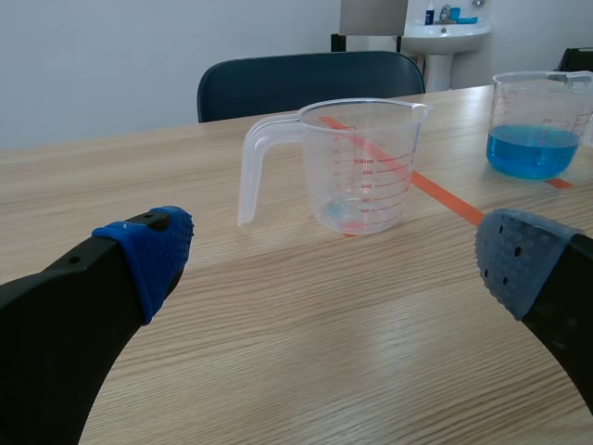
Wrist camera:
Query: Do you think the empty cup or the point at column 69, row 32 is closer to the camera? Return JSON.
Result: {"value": "empty cup"}
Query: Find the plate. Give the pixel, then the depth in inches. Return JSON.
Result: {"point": null, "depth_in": null}
